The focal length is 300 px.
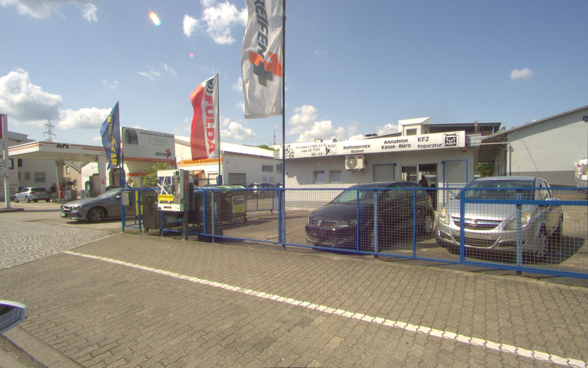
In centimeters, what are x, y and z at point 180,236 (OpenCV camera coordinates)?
(-340, 134, 897)

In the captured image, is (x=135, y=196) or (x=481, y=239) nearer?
(x=481, y=239)

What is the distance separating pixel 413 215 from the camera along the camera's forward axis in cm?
490

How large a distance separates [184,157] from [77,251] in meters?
27.5

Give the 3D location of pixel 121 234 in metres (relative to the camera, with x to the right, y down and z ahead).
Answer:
(-5.14, 1.27, 8.92)

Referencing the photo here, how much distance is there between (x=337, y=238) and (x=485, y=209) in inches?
107

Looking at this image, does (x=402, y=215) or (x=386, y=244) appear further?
(x=386, y=244)

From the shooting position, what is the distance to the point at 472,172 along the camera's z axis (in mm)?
12578

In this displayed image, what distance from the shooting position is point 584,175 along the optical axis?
20.4 m

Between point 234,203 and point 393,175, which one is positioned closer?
point 234,203

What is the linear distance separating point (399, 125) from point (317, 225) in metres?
77.3

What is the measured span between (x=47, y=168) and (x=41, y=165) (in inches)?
36.4

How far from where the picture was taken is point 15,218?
14092mm

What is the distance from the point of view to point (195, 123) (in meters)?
12.5

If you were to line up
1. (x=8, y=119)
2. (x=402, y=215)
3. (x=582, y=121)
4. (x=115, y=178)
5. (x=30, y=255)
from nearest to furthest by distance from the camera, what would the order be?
(x=402, y=215) → (x=30, y=255) → (x=8, y=119) → (x=582, y=121) → (x=115, y=178)

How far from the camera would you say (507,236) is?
460 cm

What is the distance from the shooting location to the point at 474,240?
17.6 feet

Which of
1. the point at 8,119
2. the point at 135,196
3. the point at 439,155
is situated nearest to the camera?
the point at 135,196

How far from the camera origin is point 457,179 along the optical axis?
12836 mm

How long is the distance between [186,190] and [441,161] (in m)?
10.8

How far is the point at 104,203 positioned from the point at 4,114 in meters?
14.6

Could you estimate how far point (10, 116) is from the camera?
20284mm

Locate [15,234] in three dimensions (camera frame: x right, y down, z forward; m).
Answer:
(-8.46, 1.32, 9.14)
